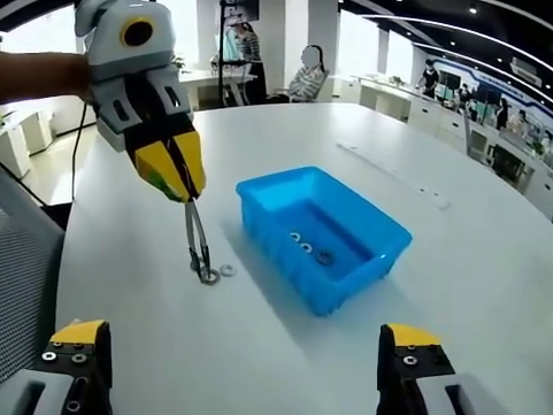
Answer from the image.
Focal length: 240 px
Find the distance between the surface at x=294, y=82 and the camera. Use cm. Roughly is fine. approximately 221 cm
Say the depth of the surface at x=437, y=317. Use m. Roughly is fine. approximately 0.20 m
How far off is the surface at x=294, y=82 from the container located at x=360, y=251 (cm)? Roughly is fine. approximately 234 cm
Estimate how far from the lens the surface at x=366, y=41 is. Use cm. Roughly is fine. approximately 406 cm
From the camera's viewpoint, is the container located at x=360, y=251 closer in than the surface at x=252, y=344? no
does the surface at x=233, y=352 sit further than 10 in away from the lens no
